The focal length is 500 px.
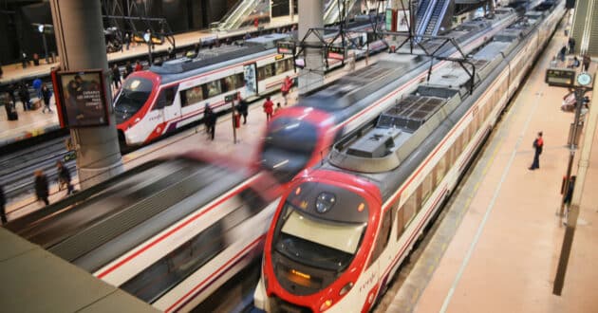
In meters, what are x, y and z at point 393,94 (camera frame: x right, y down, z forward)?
(3.44, -2.26, 18.02)

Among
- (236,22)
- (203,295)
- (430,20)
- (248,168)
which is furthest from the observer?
(236,22)

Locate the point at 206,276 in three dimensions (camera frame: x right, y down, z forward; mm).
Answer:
(-1798, 2333, 9617)

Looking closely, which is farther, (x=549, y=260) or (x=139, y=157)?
(x=139, y=157)

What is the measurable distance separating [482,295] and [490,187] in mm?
6133

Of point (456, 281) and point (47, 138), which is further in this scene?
point (47, 138)

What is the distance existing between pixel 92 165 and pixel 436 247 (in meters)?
9.36

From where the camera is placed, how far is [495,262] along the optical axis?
1155cm

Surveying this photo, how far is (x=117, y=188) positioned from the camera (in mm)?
10109

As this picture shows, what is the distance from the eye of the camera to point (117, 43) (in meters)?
33.8

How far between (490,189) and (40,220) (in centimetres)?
1261

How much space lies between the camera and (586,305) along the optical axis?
33.1 ft

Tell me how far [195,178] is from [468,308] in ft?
20.5

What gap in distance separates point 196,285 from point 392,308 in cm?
397

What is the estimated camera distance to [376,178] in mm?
9422

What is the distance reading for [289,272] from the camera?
28.4 feet

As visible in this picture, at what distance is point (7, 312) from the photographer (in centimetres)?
391

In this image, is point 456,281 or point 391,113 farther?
point 391,113

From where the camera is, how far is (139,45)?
1571 inches

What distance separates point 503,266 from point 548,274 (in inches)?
36.7

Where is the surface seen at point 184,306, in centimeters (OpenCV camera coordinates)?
(-213, 281, 923)

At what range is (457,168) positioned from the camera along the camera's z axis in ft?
46.4

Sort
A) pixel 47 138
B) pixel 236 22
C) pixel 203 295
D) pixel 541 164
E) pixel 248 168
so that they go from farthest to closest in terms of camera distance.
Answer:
pixel 236 22 → pixel 47 138 → pixel 541 164 → pixel 248 168 → pixel 203 295
